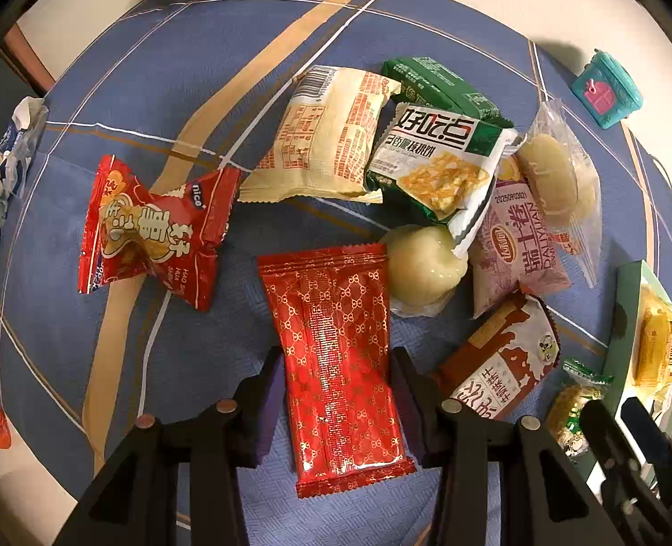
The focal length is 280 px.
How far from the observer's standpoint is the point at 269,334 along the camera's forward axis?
0.13m

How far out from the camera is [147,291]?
128 millimetres

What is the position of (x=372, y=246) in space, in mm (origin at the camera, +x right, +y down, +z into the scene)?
(16, -12, 121)

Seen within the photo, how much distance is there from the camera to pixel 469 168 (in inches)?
3.70

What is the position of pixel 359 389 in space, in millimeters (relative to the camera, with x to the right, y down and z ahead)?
(11, 52, 117)

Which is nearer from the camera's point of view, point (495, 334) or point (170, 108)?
point (495, 334)

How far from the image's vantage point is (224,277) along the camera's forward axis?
132 millimetres

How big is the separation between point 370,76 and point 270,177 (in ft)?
0.27

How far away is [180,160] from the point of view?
14.2cm

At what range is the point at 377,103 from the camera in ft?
0.40

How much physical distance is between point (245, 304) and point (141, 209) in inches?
2.68

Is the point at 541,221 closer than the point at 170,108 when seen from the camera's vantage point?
Yes

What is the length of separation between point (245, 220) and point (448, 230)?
0.10 metres

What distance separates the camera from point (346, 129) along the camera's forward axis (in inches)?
4.44

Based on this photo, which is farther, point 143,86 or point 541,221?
point 143,86

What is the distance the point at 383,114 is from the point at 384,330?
13.1cm

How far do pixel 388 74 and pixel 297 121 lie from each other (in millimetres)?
86

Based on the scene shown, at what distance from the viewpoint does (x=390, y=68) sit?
0.14 m

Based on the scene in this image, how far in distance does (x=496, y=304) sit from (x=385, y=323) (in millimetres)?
55

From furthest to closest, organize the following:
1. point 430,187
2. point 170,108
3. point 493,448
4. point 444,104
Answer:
1. point 170,108
2. point 444,104
3. point 430,187
4. point 493,448

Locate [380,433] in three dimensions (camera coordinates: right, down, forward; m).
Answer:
(0.021, 0.075, 0.113)

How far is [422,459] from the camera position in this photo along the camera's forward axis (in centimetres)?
6.4

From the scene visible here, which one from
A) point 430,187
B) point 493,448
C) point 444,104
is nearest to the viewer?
point 493,448
